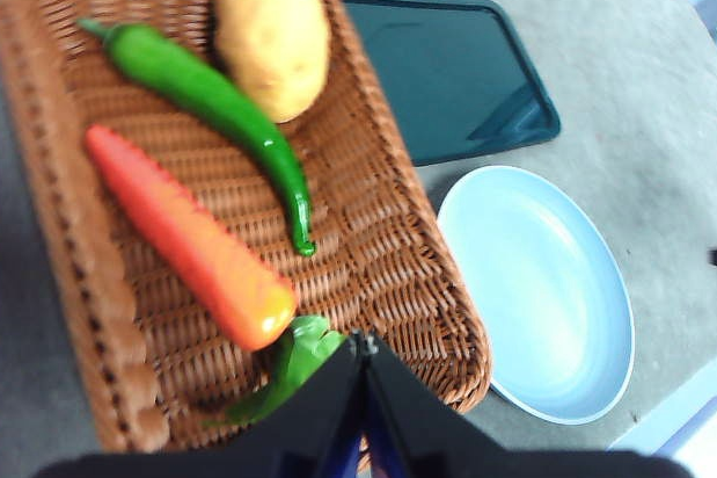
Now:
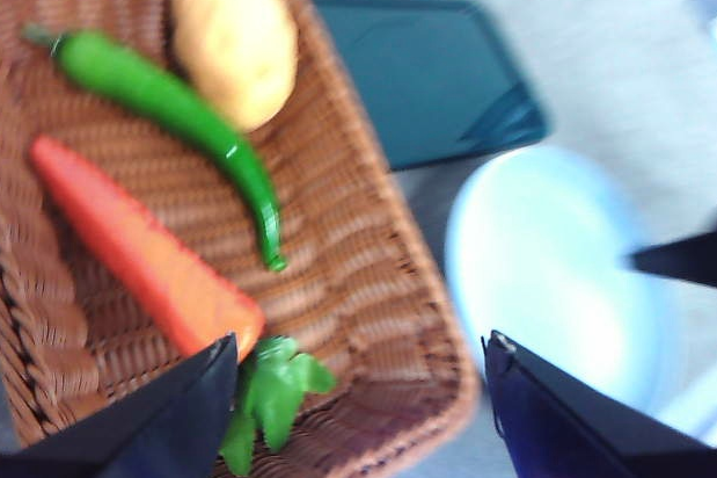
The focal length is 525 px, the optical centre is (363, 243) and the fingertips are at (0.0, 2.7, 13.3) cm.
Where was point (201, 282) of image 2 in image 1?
[243, 263]
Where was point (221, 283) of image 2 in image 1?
[261, 264]
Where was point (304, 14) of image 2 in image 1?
[337, 13]
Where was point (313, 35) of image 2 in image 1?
[345, 33]
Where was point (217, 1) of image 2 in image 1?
out of view
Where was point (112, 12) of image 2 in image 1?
[161, 7]
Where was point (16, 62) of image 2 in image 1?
[70, 51]
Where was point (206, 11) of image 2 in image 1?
[250, 8]
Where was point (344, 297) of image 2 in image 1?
[366, 282]
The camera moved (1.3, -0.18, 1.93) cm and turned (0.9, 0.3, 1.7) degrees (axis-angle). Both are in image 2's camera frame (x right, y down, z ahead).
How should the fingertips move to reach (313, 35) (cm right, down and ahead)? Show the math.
Same point in image 1: (345, 33)
Lens distortion: small
Corrected for the turn = (345, 33) rotated by (-0.9, -0.3, -1.7) degrees = (336, 43)
Parallax in x = 336 - 313 = 23 px
Pixels from centre = 336 - 363 = -27 px
Depth = (focal length × move right - pixels from centre × move ahead) / parallax = (525 × 1.3 - (-27) × 1.93) / 23 = (682.5 - (-52.11)) / 23 = 734.61 / 23 = 31.9 cm
Right of the camera = (x - centre x) × depth / focal length = (313 - 363) × 31.9 / 525 = -3.0 cm
Down from the camera = (y - centre y) × depth / focal length = (35 - 243) × 31.9 / 525 = -12.6 cm
Offset = (right, down, depth) - fingertips = (-3.0, -12.6, 31.9) - (0.0, 2.7, 13.3) = (-3.0, -15.3, 18.6) cm
Between the fingers? no
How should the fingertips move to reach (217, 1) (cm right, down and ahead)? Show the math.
Same point in image 1: out of view, so can't triangulate
Estimated depth ≈ 27.5 cm
Right of the camera = (x - centre x) × depth / focal length = (217 - 363) × 27.5 / 525 = -7.6 cm
Down from the camera = (y - centre y) × depth / focal length = (1 - 243) × 27.5 / 525 = -12.7 cm
Offset = (right, down, depth) - fingertips = (-7.6, -12.7, 27.5) - (0.0, 2.7, 13.3) = (-7.6, -15.4, 14.2) cm
Between the fingers? no
